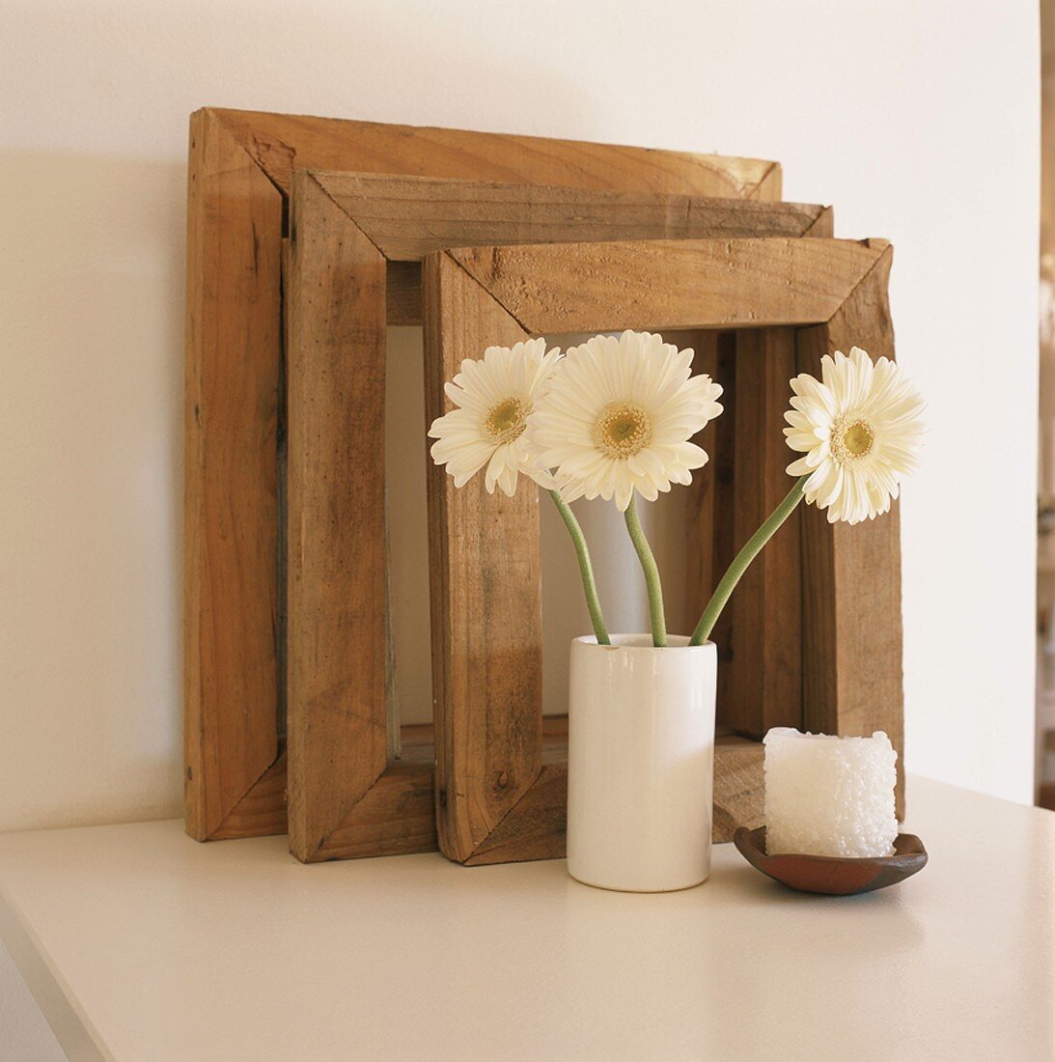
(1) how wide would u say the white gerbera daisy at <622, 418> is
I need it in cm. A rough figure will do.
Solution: 10 centimeters
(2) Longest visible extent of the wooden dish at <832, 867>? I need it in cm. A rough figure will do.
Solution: 10 centimeters
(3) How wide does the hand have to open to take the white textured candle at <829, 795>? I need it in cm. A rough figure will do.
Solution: 7 centimeters
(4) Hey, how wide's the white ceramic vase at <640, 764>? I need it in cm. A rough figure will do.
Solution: 8 centimeters
